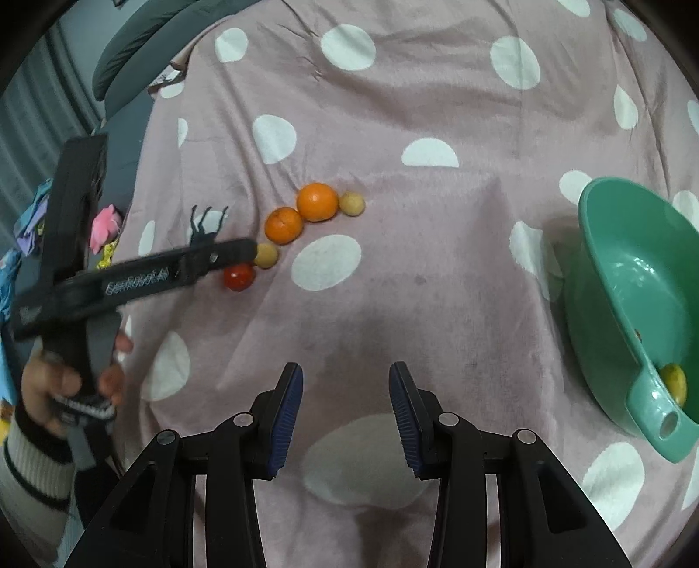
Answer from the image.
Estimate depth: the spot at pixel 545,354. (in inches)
4.5 inches
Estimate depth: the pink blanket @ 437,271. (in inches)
8.1 inches
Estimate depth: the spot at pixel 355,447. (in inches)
5.1 inches
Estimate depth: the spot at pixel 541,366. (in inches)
4.4 inches
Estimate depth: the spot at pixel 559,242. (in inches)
7.3 inches
